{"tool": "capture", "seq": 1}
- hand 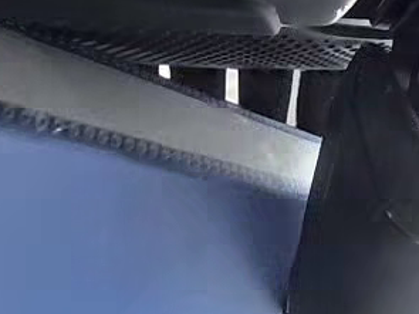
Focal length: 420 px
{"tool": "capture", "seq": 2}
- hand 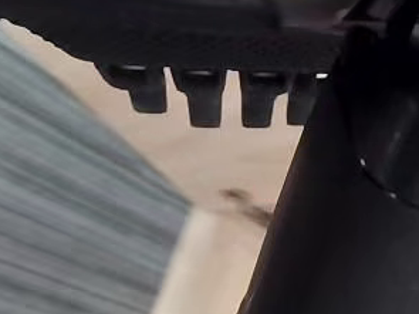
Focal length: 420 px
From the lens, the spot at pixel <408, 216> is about 0.042 m away.
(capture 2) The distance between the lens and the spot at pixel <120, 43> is 0.081 m.
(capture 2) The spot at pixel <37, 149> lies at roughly 0.641 m from the camera.
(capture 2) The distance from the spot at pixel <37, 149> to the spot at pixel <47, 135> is 0.025 m.
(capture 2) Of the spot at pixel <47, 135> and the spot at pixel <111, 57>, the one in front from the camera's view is the spot at pixel <111, 57>.
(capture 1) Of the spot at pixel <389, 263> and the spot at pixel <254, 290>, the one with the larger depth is the spot at pixel <254, 290>.
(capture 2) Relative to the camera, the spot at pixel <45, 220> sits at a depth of 0.632 m.
